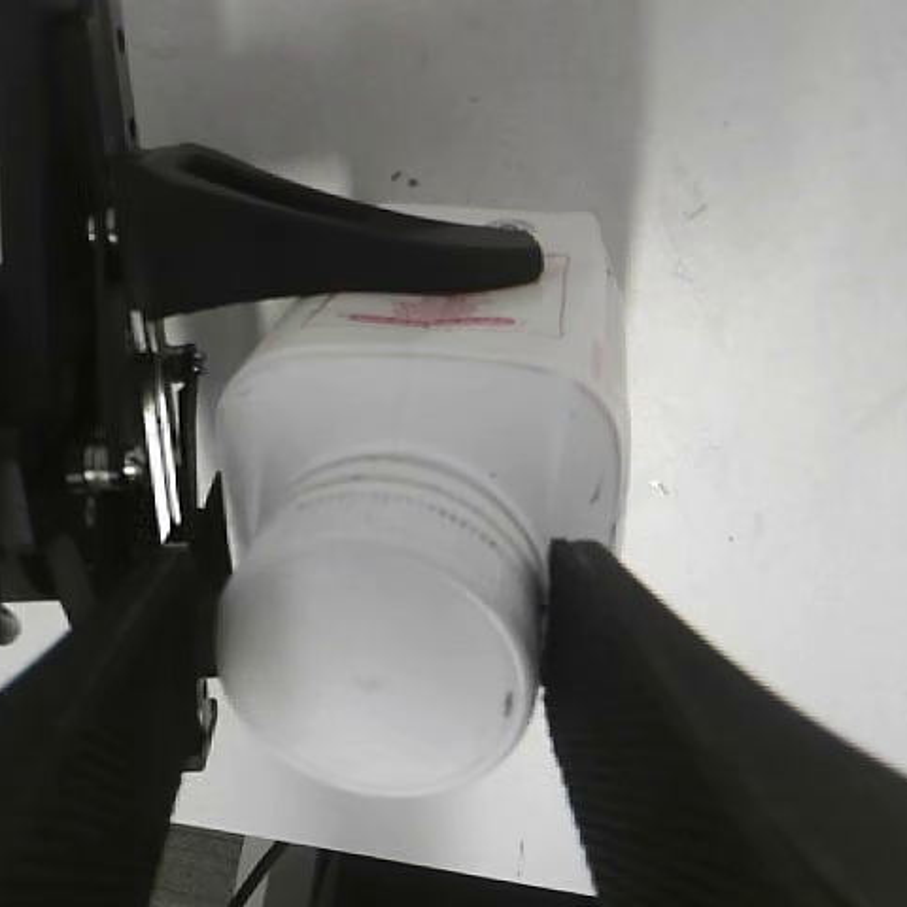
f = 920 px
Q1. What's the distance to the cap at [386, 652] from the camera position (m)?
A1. 0.109 m

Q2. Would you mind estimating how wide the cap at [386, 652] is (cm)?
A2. 3.8 cm

